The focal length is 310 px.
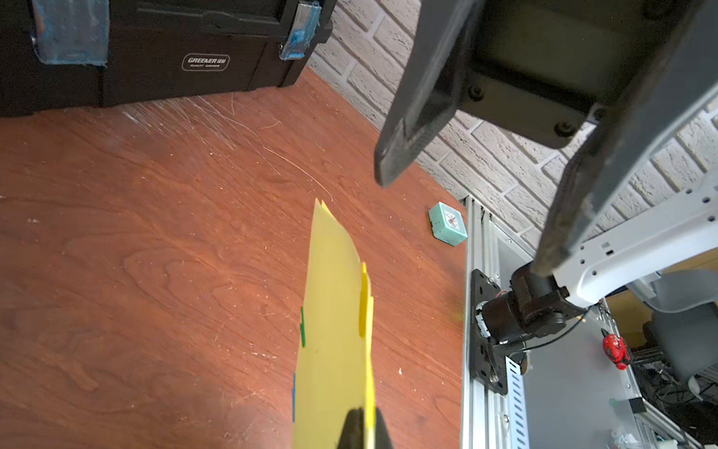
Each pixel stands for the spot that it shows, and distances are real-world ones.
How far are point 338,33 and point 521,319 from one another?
1.801ft

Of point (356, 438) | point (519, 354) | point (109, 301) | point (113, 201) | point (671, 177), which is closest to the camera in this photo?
point (356, 438)

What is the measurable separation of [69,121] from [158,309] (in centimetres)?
19.1

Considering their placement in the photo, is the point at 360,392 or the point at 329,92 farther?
the point at 329,92

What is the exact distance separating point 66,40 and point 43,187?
109 mm

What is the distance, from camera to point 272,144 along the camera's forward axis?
43.8 centimetres

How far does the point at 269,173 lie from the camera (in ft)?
1.338

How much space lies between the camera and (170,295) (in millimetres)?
274

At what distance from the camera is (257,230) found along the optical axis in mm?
356

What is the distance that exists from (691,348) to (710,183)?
147.3cm

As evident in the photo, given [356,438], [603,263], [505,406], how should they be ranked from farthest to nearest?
[505,406] → [603,263] → [356,438]

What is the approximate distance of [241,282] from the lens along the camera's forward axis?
314 millimetres

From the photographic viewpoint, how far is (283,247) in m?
0.362

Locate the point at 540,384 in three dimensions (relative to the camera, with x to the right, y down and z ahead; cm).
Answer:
(30.3, 25.0, 50.3)

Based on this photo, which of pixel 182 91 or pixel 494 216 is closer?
pixel 182 91

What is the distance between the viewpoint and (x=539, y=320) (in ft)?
1.364

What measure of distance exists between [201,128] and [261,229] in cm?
13.9

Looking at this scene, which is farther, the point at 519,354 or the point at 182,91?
the point at 519,354

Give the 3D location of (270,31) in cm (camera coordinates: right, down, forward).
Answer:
(-10.4, -21.2, 38.3)

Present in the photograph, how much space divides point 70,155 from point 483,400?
532 millimetres

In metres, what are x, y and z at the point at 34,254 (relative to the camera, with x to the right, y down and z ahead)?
(-0.243, 0.021, 0.239)

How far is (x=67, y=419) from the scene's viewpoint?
0.668 ft

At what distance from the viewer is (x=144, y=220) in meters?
0.295
